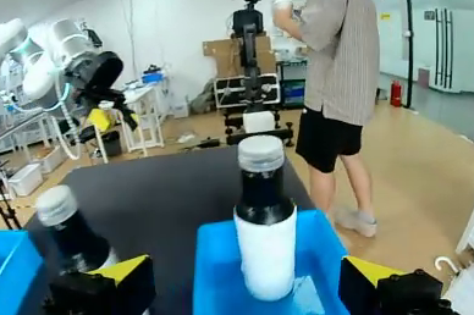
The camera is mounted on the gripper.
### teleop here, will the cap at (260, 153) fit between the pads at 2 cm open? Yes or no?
No.

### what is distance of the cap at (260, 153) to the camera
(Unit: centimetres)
~21.6 cm.

